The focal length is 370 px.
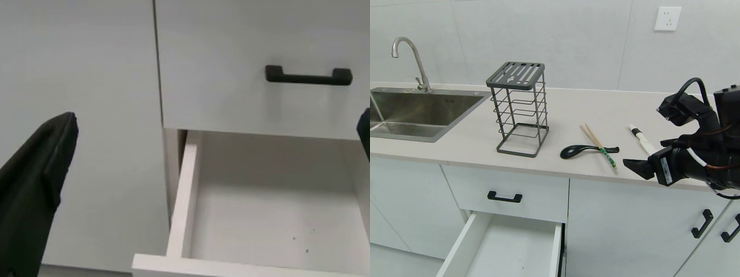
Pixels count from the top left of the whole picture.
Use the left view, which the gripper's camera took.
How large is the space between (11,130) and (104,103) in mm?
165

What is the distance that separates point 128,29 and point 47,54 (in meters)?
0.12

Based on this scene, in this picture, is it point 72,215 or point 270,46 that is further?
point 72,215

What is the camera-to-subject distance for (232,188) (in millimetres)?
666

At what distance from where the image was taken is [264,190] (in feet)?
2.17

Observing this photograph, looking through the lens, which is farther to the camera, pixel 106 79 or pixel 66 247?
pixel 66 247

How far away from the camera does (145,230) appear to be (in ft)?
2.29

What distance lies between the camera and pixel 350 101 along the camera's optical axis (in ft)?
1.55

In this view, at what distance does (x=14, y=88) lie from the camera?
1.718 feet

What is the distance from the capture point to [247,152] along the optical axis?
28.49 inches

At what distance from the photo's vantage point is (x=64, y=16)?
44.4 centimetres

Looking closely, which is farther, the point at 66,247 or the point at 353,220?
the point at 66,247

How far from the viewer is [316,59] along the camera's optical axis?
44.3cm

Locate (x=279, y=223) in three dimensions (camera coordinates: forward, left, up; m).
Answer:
(0.611, -0.155, -0.141)

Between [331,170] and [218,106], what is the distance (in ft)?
1.02

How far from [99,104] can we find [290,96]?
0.26 metres

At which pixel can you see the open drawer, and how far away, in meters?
(275, 276), 0.350 meters

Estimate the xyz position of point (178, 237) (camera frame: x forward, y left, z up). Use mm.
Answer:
(447, 7, -119)
